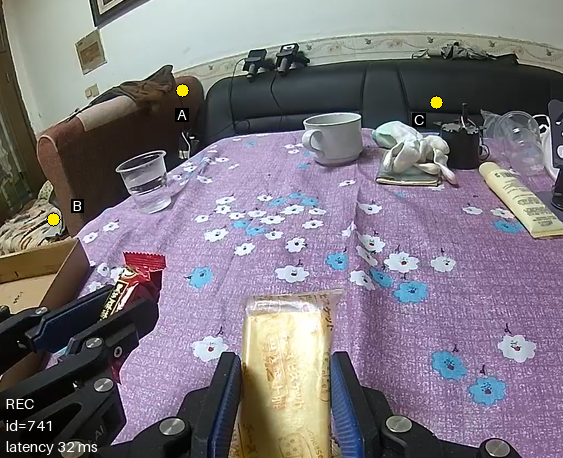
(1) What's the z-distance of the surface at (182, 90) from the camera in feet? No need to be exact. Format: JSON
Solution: {"value_ft": 5}
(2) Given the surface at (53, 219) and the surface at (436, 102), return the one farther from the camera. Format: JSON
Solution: {"value": "surface at (53, 219)"}
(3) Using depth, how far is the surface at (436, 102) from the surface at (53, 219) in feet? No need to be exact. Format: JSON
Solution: {"value_ft": 7}
